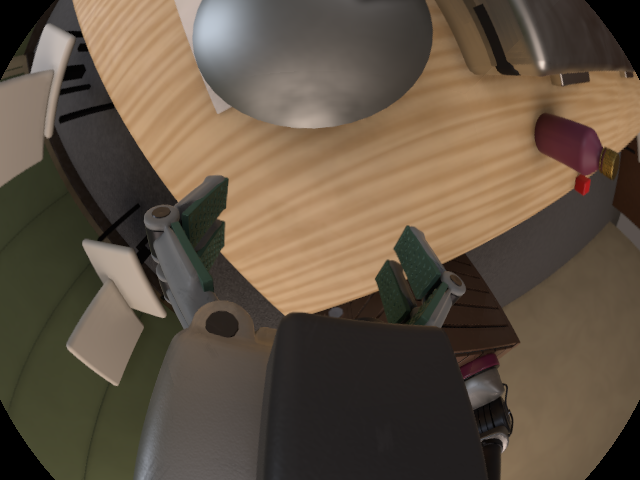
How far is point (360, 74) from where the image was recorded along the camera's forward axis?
0.125m

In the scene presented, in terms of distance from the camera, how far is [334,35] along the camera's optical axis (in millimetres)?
104

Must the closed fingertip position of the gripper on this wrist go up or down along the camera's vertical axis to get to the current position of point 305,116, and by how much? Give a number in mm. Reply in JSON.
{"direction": "up", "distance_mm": 92}

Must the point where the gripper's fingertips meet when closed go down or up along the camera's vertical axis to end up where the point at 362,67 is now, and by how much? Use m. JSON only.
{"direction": "up", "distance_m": 0.124}

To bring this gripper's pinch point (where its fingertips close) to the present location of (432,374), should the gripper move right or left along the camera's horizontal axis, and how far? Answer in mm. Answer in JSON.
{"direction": "right", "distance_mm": 22}

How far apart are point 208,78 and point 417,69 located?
16.9 centimetres

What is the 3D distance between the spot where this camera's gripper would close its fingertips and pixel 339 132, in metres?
0.120

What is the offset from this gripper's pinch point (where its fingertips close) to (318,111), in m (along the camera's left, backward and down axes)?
(-0.004, -0.008, -0.095)

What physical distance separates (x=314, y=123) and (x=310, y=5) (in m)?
0.101

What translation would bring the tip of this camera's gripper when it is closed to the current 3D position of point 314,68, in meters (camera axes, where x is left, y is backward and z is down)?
(-0.001, 0.014, -0.121)

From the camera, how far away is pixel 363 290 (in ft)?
1.060

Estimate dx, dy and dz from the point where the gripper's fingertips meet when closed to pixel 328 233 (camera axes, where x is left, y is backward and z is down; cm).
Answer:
(-1.6, -12.6, -0.5)

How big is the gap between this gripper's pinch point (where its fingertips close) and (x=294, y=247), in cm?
14.2

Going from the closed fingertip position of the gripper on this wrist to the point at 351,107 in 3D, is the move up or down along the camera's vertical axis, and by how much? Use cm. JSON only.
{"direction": "up", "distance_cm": 9.8}

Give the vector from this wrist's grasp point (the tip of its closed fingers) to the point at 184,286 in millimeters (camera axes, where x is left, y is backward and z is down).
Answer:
(35, 81, 17)

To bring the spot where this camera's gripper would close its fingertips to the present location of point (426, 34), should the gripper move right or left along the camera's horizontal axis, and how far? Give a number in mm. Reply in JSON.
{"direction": "right", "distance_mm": 91}

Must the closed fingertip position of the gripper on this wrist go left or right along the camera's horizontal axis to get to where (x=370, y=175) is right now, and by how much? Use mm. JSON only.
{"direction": "right", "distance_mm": 59}

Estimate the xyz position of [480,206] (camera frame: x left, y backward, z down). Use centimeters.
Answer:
(-22.1, -23.7, -4.6)

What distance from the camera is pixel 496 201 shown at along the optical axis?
0.231 m

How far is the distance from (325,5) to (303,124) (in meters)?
0.103
